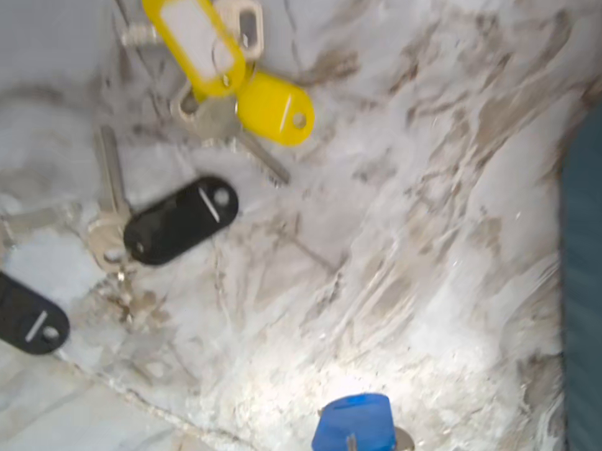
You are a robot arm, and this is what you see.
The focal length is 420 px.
With the camera held level facing south, which way from centre lies the yellow tag at (181, 12), east or west?
east
When handing tools across in bottom-to-top image order, which of the yellow tag at (181, 12) or the black-tagged key at (197, 211) passes over first?
the black-tagged key
With x increasing to the right across the image, is the x-coordinate of the black-tagged key at (197, 211) greater than that of the silver key at (106, 229)?
yes
After rotating the frame by 180°, which direction from the silver key at (106, 229), left or right, would you look to find the black-tagged key at (197, 211)?
left
